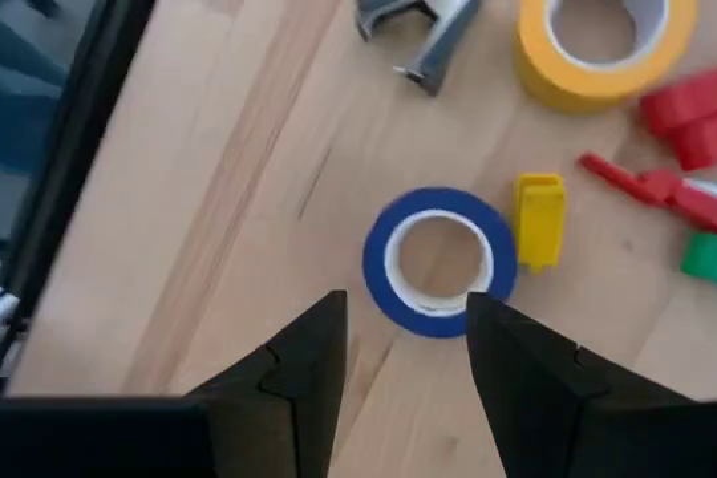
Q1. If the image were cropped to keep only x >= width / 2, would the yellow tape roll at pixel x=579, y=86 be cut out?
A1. no

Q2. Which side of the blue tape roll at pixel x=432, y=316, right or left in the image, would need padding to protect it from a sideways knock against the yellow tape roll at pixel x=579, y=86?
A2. right

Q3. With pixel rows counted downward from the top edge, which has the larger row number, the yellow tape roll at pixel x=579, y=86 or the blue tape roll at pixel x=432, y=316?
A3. the blue tape roll

